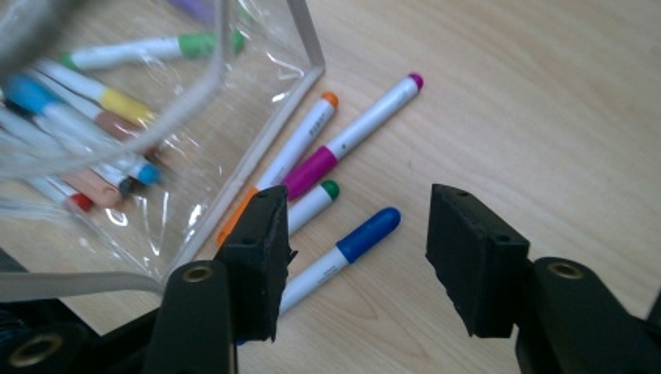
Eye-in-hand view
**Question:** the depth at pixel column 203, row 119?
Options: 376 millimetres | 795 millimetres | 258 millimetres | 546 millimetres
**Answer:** 258 millimetres

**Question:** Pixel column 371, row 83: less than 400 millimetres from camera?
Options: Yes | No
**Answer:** Yes

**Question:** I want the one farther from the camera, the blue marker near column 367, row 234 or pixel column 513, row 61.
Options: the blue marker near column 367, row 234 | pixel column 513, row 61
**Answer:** pixel column 513, row 61

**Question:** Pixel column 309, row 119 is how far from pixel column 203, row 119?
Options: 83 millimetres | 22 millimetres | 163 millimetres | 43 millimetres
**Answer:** 83 millimetres

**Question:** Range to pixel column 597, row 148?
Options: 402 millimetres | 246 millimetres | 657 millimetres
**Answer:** 246 millimetres

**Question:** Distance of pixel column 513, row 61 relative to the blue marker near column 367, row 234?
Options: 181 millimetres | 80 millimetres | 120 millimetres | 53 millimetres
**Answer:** 181 millimetres

